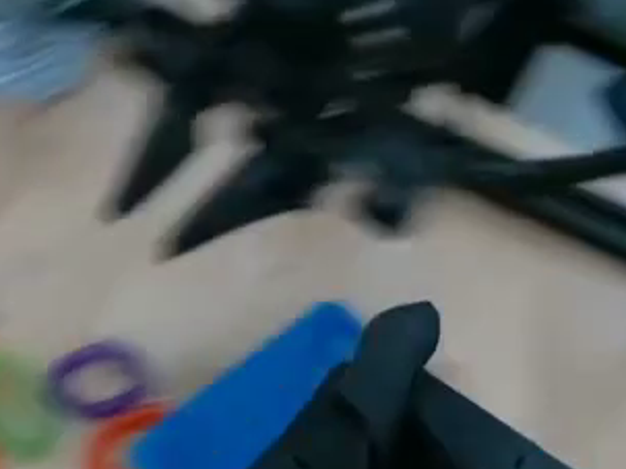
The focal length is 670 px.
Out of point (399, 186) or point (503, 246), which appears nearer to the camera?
point (399, 186)

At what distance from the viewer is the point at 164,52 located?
1.006ft

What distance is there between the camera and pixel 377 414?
0.082 m

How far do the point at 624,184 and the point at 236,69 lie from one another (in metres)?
0.532

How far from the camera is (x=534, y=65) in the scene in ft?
3.173

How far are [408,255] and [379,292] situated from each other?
0.177 feet

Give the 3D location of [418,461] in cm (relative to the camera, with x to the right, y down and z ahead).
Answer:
(1.3, 2.8, 8.1)

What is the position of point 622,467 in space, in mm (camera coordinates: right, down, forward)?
(208, 157, 438)

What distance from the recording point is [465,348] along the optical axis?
47.4cm

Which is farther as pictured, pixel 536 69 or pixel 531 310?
pixel 536 69

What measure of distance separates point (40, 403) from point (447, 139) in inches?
17.06

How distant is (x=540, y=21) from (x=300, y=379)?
29.18 inches

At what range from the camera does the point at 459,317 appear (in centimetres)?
49.6

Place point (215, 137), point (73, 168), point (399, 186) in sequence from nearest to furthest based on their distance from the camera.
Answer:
point (399, 186) < point (73, 168) < point (215, 137)

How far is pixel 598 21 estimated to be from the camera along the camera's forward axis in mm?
896

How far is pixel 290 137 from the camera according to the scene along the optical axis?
0.960 feet

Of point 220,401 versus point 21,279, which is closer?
point 220,401

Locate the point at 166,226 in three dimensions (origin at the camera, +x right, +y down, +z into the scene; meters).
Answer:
(-0.102, -0.005, 0.468)

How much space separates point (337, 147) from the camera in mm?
292

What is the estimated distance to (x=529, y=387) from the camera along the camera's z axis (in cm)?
46.5

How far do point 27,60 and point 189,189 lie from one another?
0.155 meters

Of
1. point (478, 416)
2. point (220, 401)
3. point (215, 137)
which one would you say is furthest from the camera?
point (215, 137)

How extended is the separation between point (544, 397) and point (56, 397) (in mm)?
320
